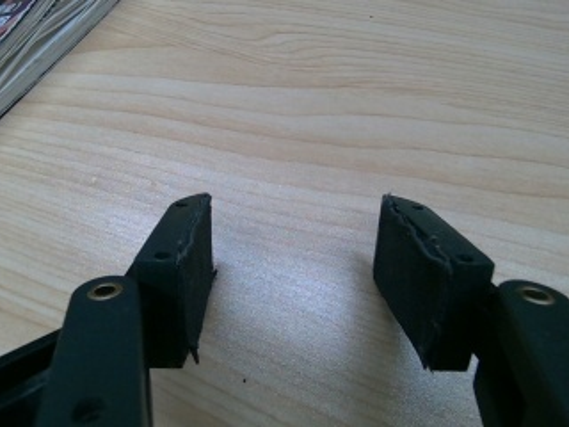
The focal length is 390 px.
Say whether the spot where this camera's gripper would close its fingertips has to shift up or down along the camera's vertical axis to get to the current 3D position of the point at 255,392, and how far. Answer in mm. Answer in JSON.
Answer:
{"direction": "down", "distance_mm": 34}

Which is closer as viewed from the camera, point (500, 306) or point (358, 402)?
point (500, 306)

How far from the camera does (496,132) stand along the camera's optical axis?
147 mm

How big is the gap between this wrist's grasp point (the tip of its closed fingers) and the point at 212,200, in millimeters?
30

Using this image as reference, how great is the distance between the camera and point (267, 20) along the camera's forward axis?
18.2 centimetres

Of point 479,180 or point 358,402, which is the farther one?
point 479,180

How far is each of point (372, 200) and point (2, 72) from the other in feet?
0.462

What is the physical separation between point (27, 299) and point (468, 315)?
0.352 ft

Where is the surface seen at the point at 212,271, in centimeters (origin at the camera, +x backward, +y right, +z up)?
(-10.8, -2.1, -1.6)

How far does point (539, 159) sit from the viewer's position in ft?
0.461

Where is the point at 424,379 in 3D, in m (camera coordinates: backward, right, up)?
(-0.096, 0.034, -0.041)

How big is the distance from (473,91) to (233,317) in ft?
0.431

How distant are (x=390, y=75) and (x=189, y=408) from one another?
143 mm

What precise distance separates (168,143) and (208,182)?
0.024 m

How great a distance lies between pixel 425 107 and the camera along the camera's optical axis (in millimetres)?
153

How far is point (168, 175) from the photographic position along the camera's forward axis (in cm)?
12.7

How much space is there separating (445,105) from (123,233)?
127 millimetres

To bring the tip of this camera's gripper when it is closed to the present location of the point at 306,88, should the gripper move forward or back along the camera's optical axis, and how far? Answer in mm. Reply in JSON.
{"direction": "forward", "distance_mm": 43}

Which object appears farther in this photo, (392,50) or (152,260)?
(392,50)

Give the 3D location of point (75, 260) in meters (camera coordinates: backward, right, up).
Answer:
(-0.107, -0.060, -0.014)

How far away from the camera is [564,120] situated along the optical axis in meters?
0.153

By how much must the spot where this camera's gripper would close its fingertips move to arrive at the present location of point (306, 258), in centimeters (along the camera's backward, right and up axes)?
(0.0, 0.4, -0.5)

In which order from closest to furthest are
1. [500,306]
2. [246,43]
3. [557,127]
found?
[500,306], [557,127], [246,43]

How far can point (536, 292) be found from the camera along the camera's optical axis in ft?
0.230

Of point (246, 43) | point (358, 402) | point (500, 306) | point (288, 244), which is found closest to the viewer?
point (500, 306)

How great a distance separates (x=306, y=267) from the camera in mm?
111

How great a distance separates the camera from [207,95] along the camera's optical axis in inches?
5.91
